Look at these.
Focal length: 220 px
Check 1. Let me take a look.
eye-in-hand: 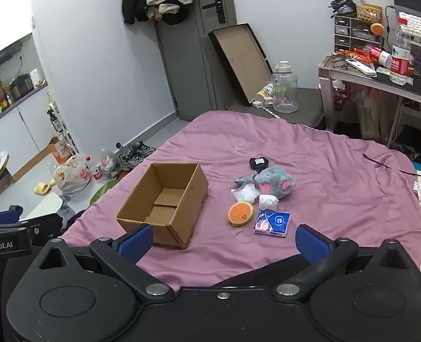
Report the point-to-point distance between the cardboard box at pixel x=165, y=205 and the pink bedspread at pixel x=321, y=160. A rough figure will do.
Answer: Just about 45 centimeters.
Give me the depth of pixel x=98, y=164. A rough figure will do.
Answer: That's 149 centimeters.
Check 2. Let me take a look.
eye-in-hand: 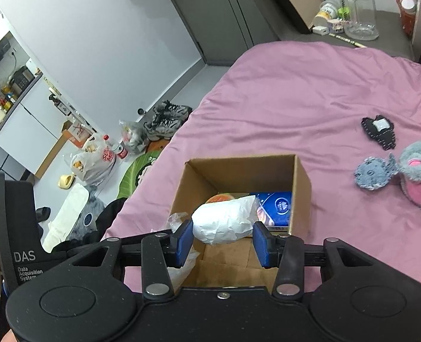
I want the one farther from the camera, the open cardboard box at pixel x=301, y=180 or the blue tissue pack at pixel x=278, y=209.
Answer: The blue tissue pack.
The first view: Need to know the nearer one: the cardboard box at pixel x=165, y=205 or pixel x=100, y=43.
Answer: The cardboard box at pixel x=165, y=205 sits closer.
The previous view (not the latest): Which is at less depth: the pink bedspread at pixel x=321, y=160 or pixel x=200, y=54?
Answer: Looks like the pink bedspread at pixel x=321, y=160.
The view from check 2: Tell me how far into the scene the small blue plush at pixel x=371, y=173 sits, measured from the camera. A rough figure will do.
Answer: 23 centimeters or so.
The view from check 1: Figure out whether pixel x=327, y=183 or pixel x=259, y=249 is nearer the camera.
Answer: Pixel x=259, y=249 is closest.
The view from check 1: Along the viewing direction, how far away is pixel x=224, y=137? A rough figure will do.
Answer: 78 centimeters or so.
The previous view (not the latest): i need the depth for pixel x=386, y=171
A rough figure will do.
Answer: Close to 49 centimeters.
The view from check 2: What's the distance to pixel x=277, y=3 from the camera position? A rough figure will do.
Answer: Around 54 centimeters.
